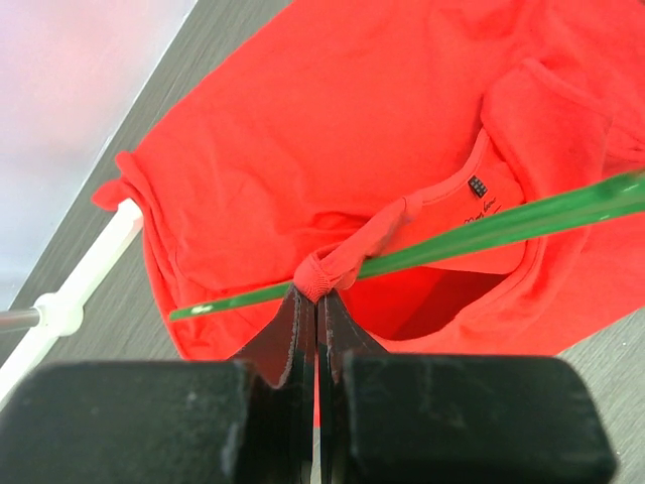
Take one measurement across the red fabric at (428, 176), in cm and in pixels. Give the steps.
Real size: about 51.4 cm
Edges: (121, 176), (605, 176)
Size in pixels = 605 - 121 = 484 px
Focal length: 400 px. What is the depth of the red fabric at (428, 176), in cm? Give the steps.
Distance = focal length * real size / size in pixels = 400 * 51.4 / 484 = 42.5 cm
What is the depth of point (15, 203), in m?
0.469
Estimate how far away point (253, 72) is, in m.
0.459
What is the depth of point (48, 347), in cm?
52.0
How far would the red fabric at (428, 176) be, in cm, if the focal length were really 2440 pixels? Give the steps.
Distance = focal length * real size / size in pixels = 2440 * 51.4 / 484 = 259.1 cm
